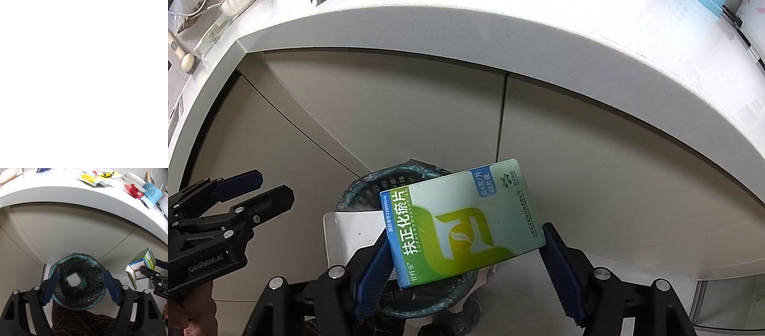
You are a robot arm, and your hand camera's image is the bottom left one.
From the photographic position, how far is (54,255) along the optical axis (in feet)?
1.566

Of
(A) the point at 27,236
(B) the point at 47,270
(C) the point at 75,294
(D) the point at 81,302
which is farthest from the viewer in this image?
(B) the point at 47,270

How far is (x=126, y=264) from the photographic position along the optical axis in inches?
19.64

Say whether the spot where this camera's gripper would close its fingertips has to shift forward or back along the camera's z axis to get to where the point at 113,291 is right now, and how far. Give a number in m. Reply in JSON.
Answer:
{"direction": "back", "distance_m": 0.055}

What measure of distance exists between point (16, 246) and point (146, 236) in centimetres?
52.2

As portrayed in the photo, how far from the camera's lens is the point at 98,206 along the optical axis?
0.136 m

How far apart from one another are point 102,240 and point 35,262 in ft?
1.630

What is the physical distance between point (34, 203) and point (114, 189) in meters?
0.197

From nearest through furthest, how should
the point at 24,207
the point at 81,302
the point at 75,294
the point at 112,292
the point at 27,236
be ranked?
the point at 112,292
the point at 24,207
the point at 27,236
the point at 81,302
the point at 75,294

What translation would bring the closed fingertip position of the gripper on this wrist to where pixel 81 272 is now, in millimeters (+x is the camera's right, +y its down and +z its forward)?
(-9, 103, 404)

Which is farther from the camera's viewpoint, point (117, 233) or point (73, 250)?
point (73, 250)

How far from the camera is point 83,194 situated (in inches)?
4.50

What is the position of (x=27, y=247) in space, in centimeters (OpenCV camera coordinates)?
(-31.9, -2.7, 37.3)

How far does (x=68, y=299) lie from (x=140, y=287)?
1095mm

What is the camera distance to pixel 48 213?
0.580 ft

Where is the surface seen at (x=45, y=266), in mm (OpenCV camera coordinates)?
(-406, 155, 761)

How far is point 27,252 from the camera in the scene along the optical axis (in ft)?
1.234

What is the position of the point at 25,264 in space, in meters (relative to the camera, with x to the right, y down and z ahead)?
(-0.334, 0.073, 0.362)

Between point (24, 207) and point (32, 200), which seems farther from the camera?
point (24, 207)

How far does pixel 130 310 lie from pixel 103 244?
0.912 feet

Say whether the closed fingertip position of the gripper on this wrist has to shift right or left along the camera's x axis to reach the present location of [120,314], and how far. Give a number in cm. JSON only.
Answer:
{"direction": "right", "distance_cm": 3.2}

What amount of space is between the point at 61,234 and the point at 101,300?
842mm

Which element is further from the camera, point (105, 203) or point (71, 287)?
point (71, 287)

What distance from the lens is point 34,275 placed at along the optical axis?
50.6 cm

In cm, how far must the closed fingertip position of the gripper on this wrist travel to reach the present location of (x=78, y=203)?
13.0

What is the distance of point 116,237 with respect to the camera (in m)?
0.251

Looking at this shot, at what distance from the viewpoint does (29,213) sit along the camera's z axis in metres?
0.172
